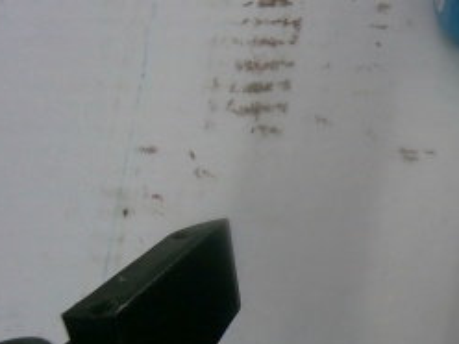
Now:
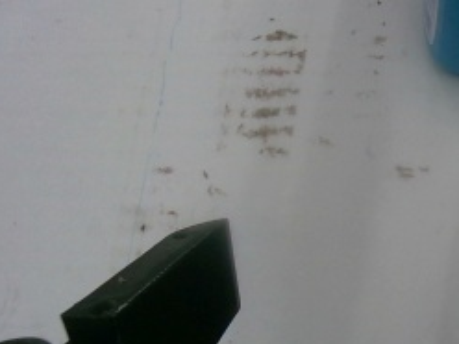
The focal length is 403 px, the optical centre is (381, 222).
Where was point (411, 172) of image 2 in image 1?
[416, 155]
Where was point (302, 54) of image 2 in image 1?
[298, 23]
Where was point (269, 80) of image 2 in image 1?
[261, 51]
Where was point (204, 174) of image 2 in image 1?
[191, 155]
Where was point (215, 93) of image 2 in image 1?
[202, 65]
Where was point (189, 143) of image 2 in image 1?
[174, 120]
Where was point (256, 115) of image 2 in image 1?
[247, 90]
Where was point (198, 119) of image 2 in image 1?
[184, 94]
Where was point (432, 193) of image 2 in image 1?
[438, 178]
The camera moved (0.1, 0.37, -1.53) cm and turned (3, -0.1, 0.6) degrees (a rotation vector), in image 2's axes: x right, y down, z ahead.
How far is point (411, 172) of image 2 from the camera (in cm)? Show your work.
Match in image 1: (416, 155)
Lens distortion: small
With the camera's turn undone = (416, 155) rotated by (-3, 0.1, -0.6) degrees = (416, 176)
Parallax in x = 416 - 411 = 5 px, too small to triangulate
Estimated depth: about 20.2 cm
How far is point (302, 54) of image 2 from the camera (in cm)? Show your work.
Match in image 1: (298, 23)
Lens distortion: small
With the camera's turn undone = (298, 23) rotated by (-3, 0.1, -0.6) degrees = (299, 50)
Parallax in y = 50 - 54 = -4 px, too small to triangulate
Estimated depth: about 21.7 cm
